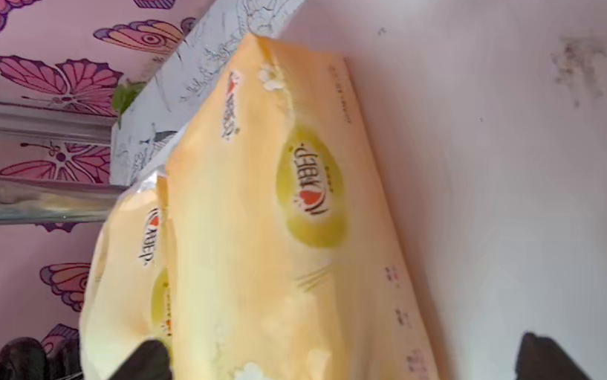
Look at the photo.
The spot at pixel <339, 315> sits 142 millimetres from the camera.
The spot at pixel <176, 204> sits 221 millimetres from the camera.
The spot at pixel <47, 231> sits 747 millimetres from the camera.
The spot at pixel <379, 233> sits 164 millimetres from the camera.
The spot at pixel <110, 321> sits 260 millimetres from the camera.
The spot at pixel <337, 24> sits 208 millimetres from the camera.
